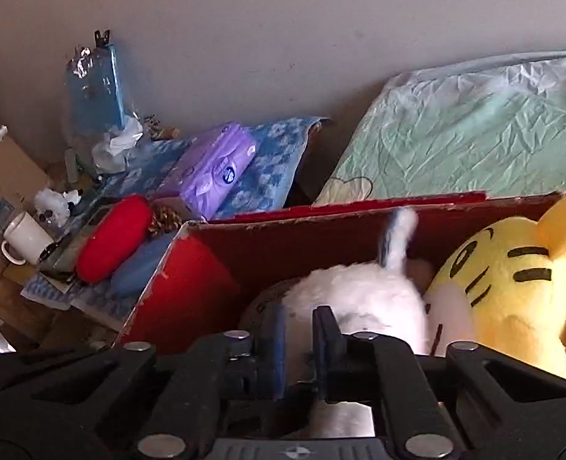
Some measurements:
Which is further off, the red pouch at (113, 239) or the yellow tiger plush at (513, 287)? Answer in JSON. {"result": "red pouch"}
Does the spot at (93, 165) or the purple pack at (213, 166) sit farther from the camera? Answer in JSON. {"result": "spot at (93, 165)"}
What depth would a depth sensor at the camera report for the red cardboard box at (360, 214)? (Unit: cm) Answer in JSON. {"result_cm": 28.0}
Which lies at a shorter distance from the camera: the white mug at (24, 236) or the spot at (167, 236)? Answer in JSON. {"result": "spot at (167, 236)"}
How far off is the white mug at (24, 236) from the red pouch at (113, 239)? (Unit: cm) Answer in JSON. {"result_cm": 37.6}
